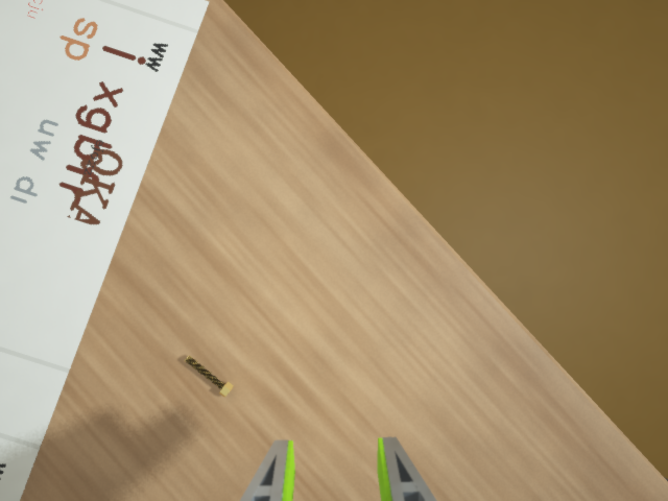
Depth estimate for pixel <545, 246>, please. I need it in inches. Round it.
I'd estimate 37 inches.
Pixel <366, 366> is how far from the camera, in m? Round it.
Estimated at 0.16 metres.
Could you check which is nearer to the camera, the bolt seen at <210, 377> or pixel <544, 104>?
That's the bolt seen at <210, 377>.
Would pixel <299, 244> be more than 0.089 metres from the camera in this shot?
yes
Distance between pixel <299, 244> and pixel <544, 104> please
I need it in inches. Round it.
Somewhere around 41 inches.
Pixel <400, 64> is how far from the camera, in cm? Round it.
I'd say 97 centimetres.
